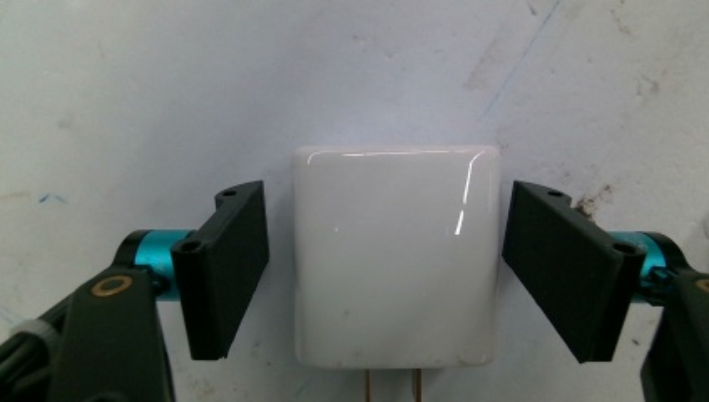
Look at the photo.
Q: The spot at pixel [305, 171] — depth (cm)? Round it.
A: 8 centimetres
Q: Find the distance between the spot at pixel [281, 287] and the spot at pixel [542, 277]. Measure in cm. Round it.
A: 7 centimetres
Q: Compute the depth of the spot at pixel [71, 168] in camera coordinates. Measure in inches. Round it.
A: 4 inches
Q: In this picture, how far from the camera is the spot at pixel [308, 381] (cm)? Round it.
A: 11 centimetres
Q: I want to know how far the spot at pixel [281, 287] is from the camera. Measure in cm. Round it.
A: 11 centimetres
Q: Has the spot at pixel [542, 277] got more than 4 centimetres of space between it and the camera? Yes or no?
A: yes
